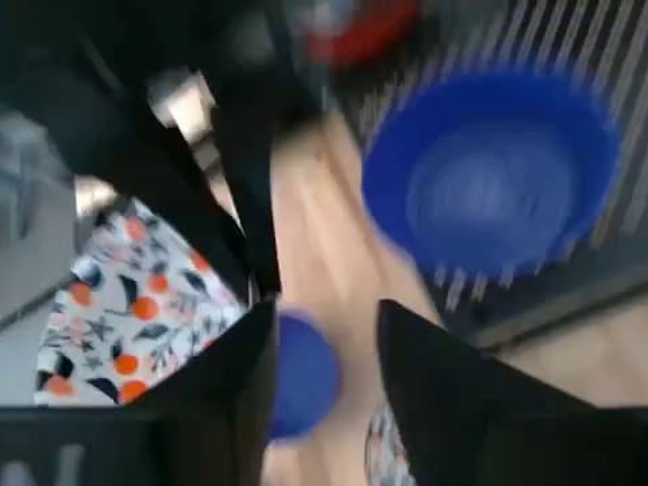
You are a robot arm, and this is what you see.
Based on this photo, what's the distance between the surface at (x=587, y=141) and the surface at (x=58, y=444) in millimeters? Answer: 248
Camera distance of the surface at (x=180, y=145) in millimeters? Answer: 128
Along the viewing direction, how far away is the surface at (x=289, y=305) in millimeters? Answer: 458
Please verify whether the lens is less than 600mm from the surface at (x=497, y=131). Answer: yes
